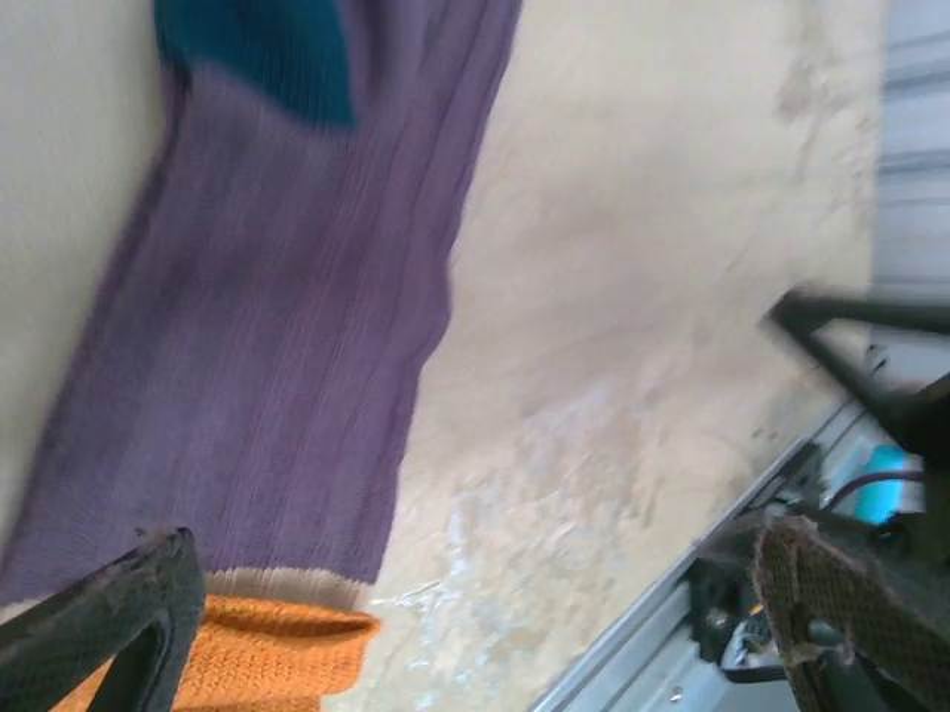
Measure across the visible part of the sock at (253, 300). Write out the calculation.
Actual size ≈ 8.8 cm
Edge pixels: (113, 262), (431, 349)
Size in pixels = √((431 − 113)² + (349 − 262)²) = 330 px
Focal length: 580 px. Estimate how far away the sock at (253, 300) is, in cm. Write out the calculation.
Distance from the camera = focal length × actual size / size in pixels = 580 × 8.8 / 330 = 15.5 cm
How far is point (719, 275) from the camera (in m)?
0.319
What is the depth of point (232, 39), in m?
0.123
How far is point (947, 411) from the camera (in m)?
0.155
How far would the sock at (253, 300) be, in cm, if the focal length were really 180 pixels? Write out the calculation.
Distance from the camera = focal length × actual size / size in pixels = 180 × 8.8 / 330 = 4.8 cm
